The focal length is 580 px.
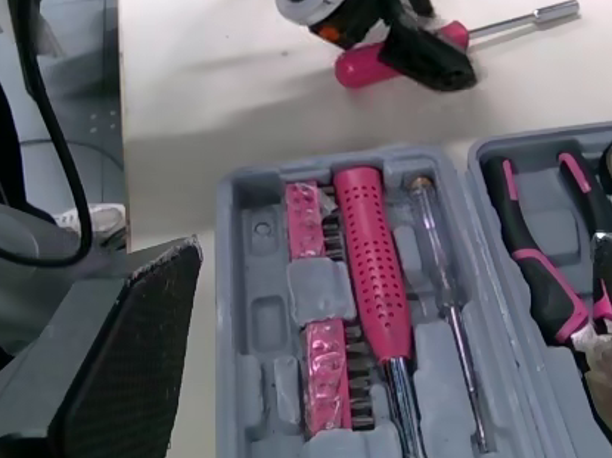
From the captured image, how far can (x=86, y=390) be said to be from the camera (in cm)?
6.3

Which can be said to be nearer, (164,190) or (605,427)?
(605,427)

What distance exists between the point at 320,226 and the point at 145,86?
0.17 m

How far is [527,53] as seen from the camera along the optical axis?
354 mm

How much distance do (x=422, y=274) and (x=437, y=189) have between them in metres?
0.05

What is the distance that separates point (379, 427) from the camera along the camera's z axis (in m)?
0.23

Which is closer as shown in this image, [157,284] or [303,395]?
[157,284]

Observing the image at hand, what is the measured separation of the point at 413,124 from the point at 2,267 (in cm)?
27.3

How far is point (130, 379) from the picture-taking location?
0.239 ft

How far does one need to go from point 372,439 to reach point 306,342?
4.8 cm

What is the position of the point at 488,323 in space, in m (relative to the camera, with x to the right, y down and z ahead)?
(0.077, 0.040, 0.242)

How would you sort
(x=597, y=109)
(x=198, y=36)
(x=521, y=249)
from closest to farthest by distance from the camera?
(x=521, y=249), (x=597, y=109), (x=198, y=36)

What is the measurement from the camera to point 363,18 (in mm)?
314

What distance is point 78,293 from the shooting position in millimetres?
75

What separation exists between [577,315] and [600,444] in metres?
0.05

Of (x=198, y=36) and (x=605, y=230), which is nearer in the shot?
(x=605, y=230)

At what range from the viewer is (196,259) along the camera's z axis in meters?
0.11

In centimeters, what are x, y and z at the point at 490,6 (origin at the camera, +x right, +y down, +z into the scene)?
(12.5, -15.2, 38.3)

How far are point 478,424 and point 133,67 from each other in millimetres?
300

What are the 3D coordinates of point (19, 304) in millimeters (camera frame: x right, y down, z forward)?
(-182, 48, 383)

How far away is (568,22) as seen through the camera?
367 millimetres

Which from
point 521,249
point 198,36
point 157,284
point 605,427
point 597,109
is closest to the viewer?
point 157,284

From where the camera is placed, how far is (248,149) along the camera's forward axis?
0.33 m
